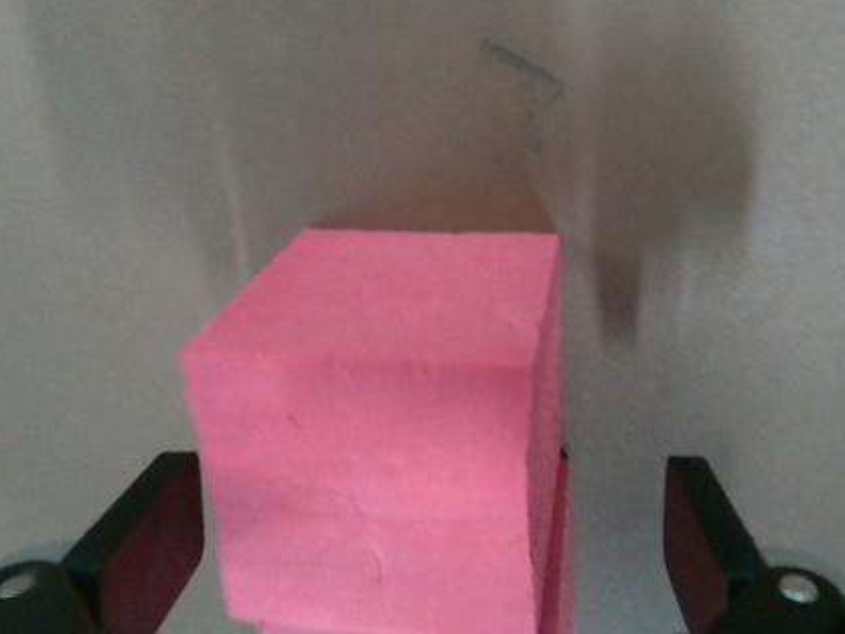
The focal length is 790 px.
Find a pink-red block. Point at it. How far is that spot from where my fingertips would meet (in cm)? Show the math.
Where the fingertips would meet: at (433, 502), depth ≈ 16.4 cm
Pink-red block: at (375, 398), depth ≈ 12.6 cm
Forward = object depth − fingertip depth = 12.6 − 16.4 = -3.8 cm
Right of the fingertips ≈ -0.7 cm
Down from the fingertips ≈ -3.1 cm
Straight-line distance = √(forward² + right² + down²) = √((-3.8)² + (-0.7)² + (-3.1)²) = 5.0 cm
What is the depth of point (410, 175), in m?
0.179
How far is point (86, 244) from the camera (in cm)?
19.8
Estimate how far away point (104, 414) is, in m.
0.215
